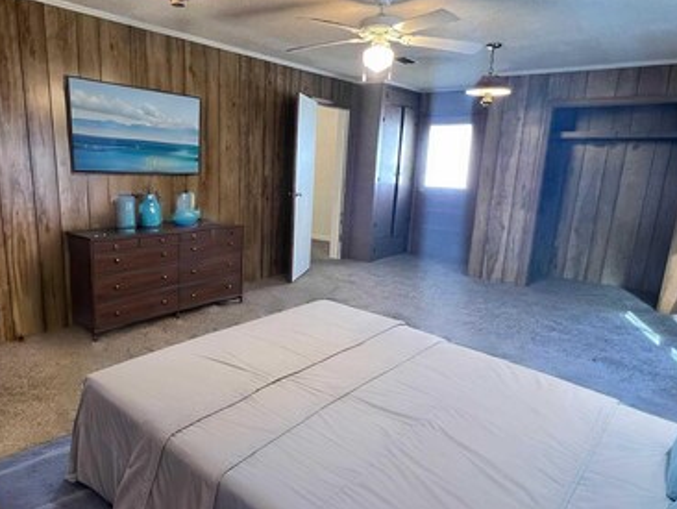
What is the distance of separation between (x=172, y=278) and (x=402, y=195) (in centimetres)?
408

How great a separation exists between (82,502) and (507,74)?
233 inches

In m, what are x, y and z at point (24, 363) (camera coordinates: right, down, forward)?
(-2.14, 0.74, 2.88)

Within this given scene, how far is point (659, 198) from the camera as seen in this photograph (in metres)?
5.79

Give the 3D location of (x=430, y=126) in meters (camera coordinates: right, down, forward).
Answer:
(1.23, -1.82, 7.08)

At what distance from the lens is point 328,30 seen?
13.3ft

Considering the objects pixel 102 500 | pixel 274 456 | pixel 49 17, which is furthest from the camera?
pixel 49 17

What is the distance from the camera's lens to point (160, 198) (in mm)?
4148

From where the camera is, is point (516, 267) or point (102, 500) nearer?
point (102, 500)

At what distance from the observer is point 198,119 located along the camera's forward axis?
4305mm

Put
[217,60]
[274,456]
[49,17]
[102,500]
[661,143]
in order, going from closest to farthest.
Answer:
[274,456]
[102,500]
[49,17]
[217,60]
[661,143]

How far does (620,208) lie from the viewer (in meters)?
6.01

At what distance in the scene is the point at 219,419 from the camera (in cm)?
159

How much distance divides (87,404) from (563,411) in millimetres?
1872

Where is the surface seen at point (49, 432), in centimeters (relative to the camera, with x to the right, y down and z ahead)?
(-152, 93, 221)

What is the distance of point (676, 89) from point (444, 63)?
217 centimetres

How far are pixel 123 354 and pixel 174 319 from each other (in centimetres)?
77

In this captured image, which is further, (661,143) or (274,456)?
(661,143)

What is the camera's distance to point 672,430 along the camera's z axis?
72.5 inches

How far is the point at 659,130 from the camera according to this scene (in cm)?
560

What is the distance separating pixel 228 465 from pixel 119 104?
330 centimetres

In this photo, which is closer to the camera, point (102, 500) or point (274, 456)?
point (274, 456)

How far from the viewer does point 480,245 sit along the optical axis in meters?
6.15
